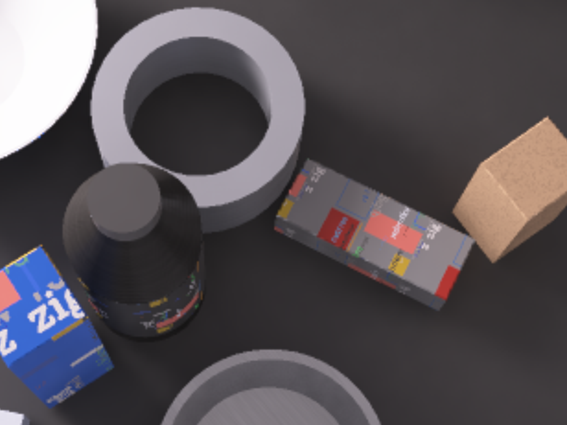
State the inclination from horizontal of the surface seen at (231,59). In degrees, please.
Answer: 90
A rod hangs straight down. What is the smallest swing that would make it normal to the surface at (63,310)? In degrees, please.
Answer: 0
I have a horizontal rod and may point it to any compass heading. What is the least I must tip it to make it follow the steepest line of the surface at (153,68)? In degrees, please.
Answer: 90
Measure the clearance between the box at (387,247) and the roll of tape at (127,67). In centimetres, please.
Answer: 0.5
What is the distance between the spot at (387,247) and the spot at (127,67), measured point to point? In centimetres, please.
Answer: 16.2
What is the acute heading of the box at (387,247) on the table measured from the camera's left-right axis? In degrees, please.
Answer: 27
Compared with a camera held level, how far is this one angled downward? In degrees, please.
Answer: 73
